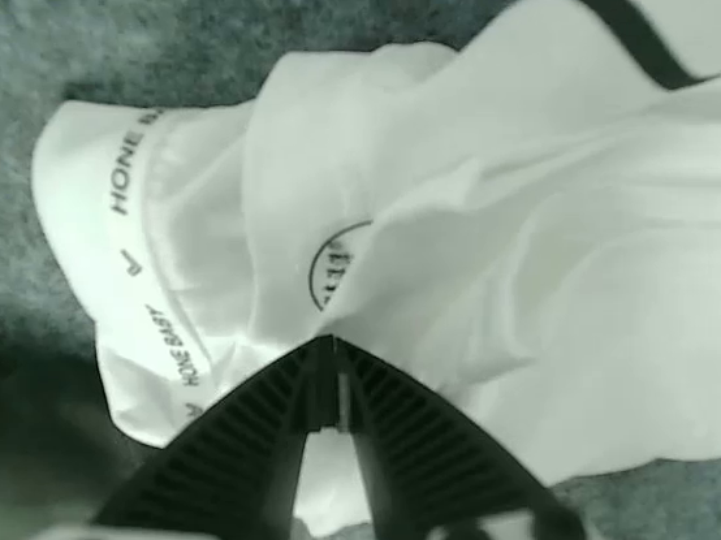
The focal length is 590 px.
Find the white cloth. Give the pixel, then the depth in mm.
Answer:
(540,266), 116 mm

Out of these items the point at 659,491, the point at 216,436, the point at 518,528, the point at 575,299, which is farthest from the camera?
the point at 659,491

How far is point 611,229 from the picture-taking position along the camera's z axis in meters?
0.11

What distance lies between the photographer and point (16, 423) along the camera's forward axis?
4.92 inches

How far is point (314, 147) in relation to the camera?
0.10 metres

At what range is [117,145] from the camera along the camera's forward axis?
103 millimetres

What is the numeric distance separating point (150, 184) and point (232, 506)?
55mm

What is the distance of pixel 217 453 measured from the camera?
0.10m

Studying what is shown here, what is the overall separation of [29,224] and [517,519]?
110 mm

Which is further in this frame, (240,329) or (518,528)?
(240,329)

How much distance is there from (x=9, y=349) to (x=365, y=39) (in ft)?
0.35

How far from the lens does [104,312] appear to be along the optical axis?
112 mm

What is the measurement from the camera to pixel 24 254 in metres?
0.13

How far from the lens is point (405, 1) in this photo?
0.346ft

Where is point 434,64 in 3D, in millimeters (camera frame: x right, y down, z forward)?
(13, -37, 104)

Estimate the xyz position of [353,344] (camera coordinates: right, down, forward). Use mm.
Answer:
(-1, 15, 122)

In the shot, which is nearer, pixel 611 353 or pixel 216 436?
pixel 216 436

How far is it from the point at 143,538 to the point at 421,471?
4.1 centimetres
